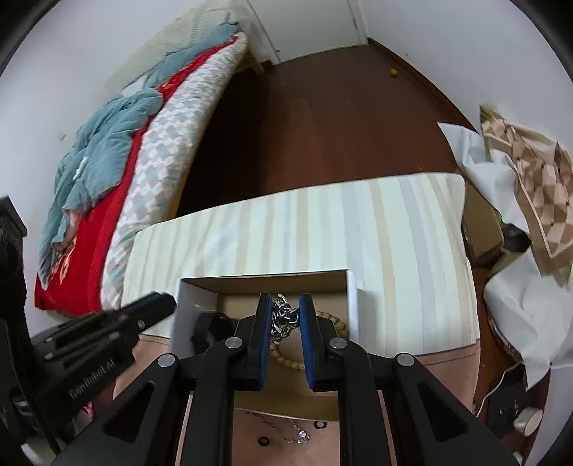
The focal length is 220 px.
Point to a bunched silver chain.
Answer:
(284, 317)

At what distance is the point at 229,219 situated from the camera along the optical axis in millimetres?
319

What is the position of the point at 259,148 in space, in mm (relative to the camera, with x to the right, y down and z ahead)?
(-136, -496, 1078)

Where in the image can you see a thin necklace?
[287, 430]

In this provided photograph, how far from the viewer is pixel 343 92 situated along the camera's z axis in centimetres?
106.0

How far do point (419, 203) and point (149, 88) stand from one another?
40.28 inches

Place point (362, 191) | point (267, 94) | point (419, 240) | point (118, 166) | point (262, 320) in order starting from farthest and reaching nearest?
point (267, 94) > point (118, 166) > point (362, 191) > point (419, 240) > point (262, 320)

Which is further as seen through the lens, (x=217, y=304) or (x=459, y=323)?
(x=217, y=304)

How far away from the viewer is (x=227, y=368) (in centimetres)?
6.0

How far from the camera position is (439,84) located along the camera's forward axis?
0.709 meters

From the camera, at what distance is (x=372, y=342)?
0.194 m

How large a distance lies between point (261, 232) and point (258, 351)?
0.755ft

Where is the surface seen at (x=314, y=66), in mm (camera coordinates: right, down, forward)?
(233, -1412, 1337)

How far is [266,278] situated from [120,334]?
0.129 m

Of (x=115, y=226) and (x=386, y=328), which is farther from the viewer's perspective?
(x=115, y=226)

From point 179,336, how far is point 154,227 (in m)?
0.288

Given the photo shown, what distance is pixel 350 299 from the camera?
0.152 m

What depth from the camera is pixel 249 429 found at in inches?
7.55

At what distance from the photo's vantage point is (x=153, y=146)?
0.526 metres
